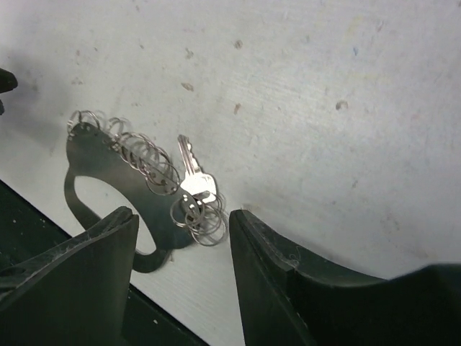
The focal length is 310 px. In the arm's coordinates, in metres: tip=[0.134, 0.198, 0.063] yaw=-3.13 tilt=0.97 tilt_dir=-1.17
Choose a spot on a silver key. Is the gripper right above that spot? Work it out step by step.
Silver key: pixel (197, 183)
Where the gripper would land: (231, 200)
Gap right in the image ≈ -0.025 m
Gap up in the image ≈ 0.011 m
Image right, in the arm's axes = (cos(yaw), sin(yaw)) = (cos(-3.13), sin(-3.13)) = (-1.000, -0.012)
Image up, in the arm's axes = (-sin(yaw), cos(yaw)) = (0.012, -1.000)
Move = gap right · image right + gap up · image up = -0.025 · (-1.000, -0.012) + 0.011 · (0.012, -1.000) = (0.025, -0.011) m
Goal = tip + move = (0.134, 0.198) + (0.025, -0.011) = (0.159, 0.187) m
Distance to move = √(0.025² + (-0.011)²) = 0.027 m
Lined up (within 0.02 m)? 0.027 ≥ 0.02, so no
